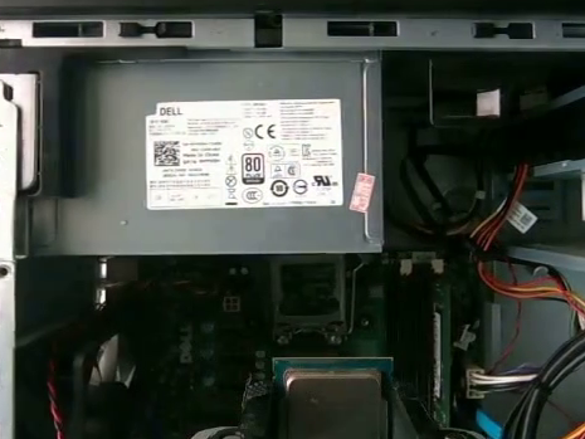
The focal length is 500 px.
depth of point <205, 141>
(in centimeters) approximately 19.9 centimeters
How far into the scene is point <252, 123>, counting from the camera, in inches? approximately 7.8 inches
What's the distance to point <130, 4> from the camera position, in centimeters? approximately 18.5 centimeters
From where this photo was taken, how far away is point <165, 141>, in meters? approximately 0.199 meters
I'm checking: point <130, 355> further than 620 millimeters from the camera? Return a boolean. false
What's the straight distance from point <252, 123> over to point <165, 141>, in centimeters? approximately 3.5 centimeters
